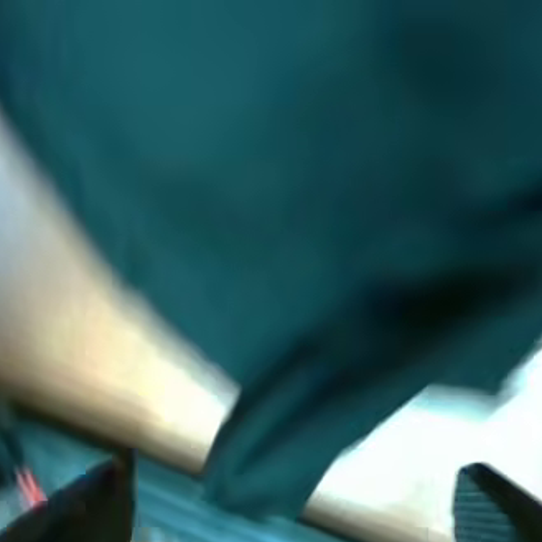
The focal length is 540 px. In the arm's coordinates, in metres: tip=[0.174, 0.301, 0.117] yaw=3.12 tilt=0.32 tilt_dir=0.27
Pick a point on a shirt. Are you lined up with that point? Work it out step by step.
Shirt: pixel (313, 247)
Going straight down, the gripper lands at: (395, 227)
Gap right in the picture ≈ -0.032 m
Gap up in the picture ≈ -0.014 m
Picture right, in the arm's axes = (cos(yaw), sin(yaw)) = (cos(3.12), sin(3.12)) = (-1.000, 0.022)
Picture up, in the arm's axes = (-sin(yaw), cos(yaw)) = (-0.022, -1.000)
Move = gap right × picture right + gap up × picture up = -0.032 × (-1.000, 0.022) + (-0.014) × (-0.022, -1.000) = (0.032, 0.013) m
Target = tip + move = (0.174, 0.301) + (0.032, 0.013) = (0.206, 0.314) m
Length of the move = √(0.032² + 0.013²) = 0.035 m
Lined up (within 0.02 m)? 0.035 ≥ 0.02, so no
